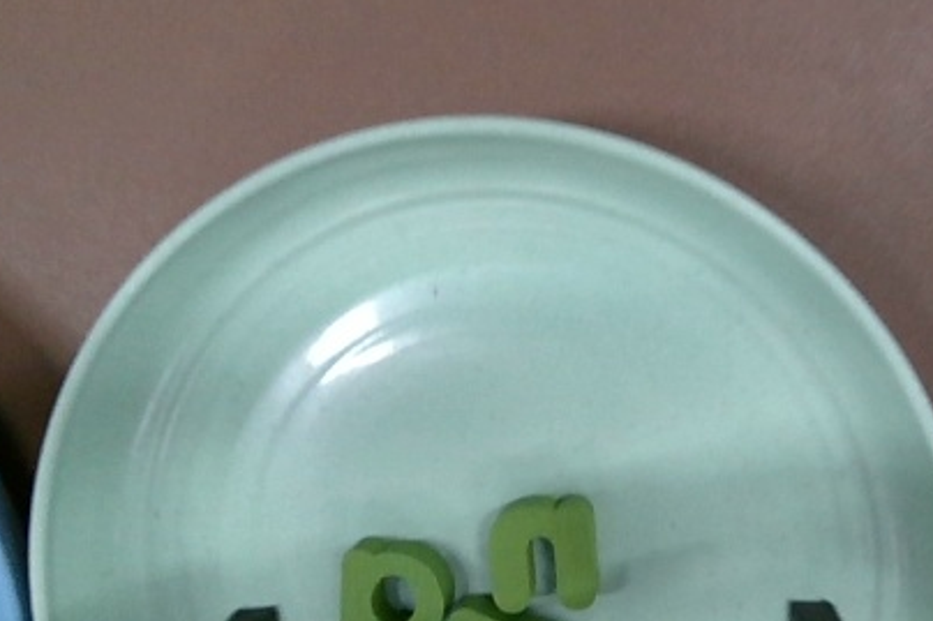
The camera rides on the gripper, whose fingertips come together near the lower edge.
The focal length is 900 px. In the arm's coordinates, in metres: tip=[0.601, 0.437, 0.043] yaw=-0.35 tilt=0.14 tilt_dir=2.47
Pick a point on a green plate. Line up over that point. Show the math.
Green plate: pixel (204, 338)
Going straight down, the gripper lands at: (567, 555)
Error right in the picture ≈ -0.080 m
Error up in the picture ≈ 0.049 m
Picture right, in the arm's axes = (cos(yaw), sin(yaw)) = (cos(-0.35), sin(-0.35)) = (0.939, -0.343)
Picture up, in the arm's axes = (-sin(yaw), cos(yaw)) = (0.343, 0.939)
Move = error right × picture right + error up × picture up = -0.080 × (0.939, -0.343) + 0.049 × (0.343, 0.939) = (-0.058, 0.073) m
Target = tip + move = (0.601, 0.437) + (-0.058, 0.073) = (0.543, 0.510) m
Length of the move = √((-0.058)² + 0.073²) = 0.093 m
Lined up already (within 0.02 m)? 0.093 ≥ 0.02, so no
